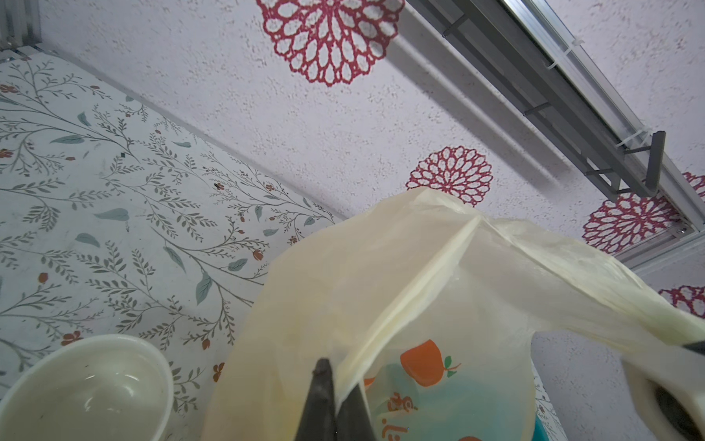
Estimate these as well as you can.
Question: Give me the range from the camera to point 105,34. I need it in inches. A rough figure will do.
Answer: 15 in.

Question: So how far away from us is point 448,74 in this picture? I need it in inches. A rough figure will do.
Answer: 17 in.

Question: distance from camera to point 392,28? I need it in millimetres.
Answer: 393 mm.

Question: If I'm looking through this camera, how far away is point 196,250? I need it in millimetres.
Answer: 329 mm.

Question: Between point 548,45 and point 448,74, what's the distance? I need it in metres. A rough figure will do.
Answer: 0.13 m.

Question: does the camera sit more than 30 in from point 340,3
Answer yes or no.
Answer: No.

